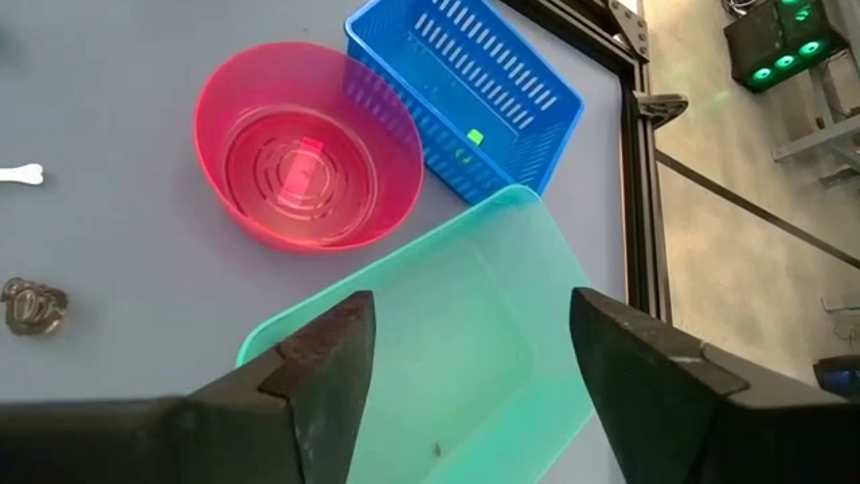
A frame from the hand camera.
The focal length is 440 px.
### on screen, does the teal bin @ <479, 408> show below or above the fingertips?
Below

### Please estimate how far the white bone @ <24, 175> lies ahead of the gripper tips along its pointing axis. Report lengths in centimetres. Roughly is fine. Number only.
10

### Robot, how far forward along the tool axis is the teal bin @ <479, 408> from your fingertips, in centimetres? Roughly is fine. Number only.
12

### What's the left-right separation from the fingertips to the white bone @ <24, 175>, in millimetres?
192 to the left

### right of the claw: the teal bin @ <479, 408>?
Yes

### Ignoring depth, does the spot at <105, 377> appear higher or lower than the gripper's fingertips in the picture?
Lower

